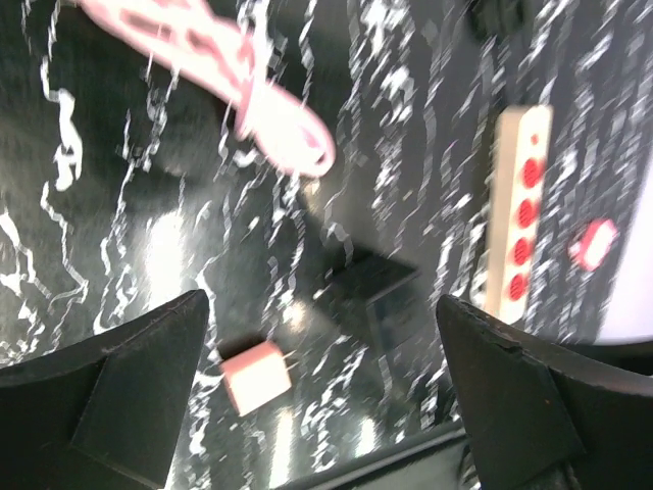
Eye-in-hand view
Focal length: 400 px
Rotate the picture 270 degrees clockwise. Does the small pink-and-white block at pixel [257, 377] end up above or below the power strip?
Below.
To swap the power strip and the small pink-and-white block at pixel [257, 377], which way should someone at the camera slide the small pink-and-white block at pixel [257, 377], left or right?
Right.
